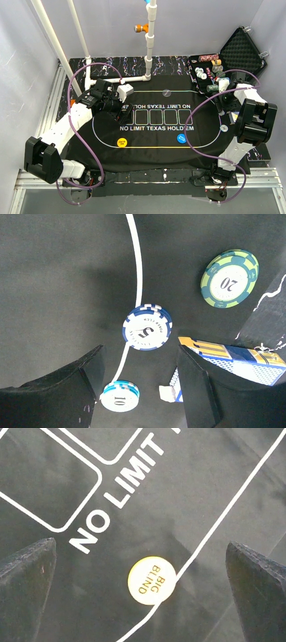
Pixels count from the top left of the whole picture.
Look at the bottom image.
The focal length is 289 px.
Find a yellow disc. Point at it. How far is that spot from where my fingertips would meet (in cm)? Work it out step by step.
Where the fingertips would meet: at (139, 546), depth ≈ 14.9 cm
Yellow disc: at (150, 580), depth ≈ 29.8 cm
Forward = object depth − fingertip depth = 29.8 − 14.9 = 14.9 cm
Right of the fingertips ≈ 1.0 cm
Down from the fingertips ≈ 5.3 cm
Distance = √(forward² + right² + down²) = √(14.9² + 1.0² + 5.3²) = 15.8 cm
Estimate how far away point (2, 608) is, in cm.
9.4
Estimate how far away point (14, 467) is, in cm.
25.1
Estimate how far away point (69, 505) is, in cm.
26.7
